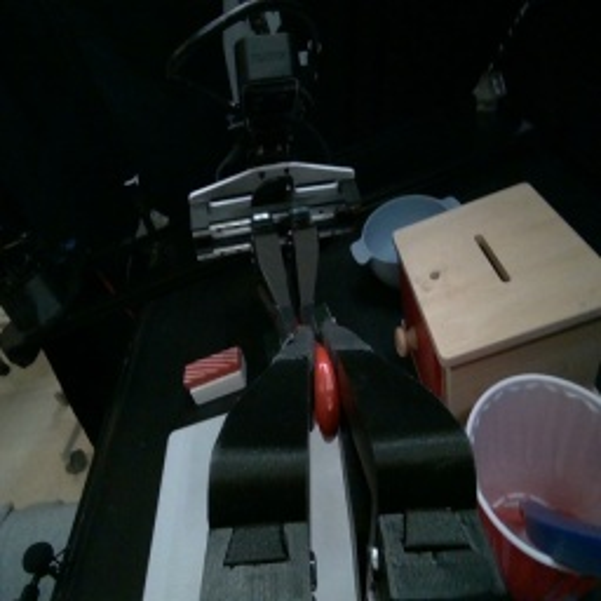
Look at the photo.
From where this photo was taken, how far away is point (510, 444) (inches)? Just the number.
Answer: 11.6
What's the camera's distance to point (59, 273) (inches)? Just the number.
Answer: 25.1
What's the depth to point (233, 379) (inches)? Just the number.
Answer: 19.4
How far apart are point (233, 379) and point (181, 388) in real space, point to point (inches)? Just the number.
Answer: 3.7
